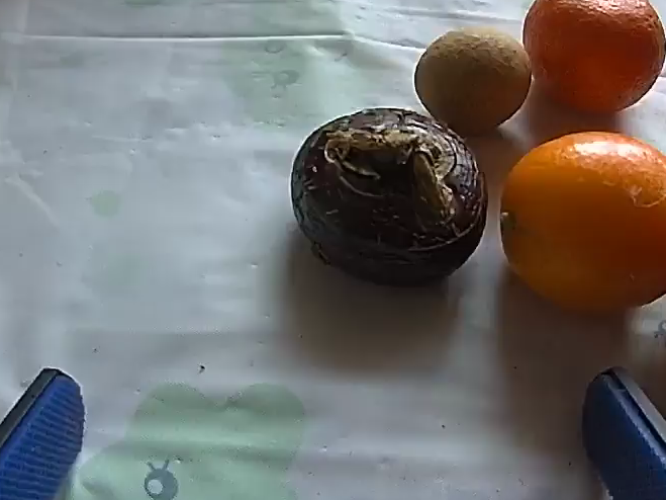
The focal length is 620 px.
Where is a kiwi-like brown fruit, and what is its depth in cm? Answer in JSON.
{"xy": [472, 80], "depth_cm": 14.1}
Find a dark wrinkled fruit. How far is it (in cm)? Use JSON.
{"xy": [388, 196], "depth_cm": 11.6}
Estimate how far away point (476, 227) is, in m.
0.12
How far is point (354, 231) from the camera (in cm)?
11.7
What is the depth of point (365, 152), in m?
0.12
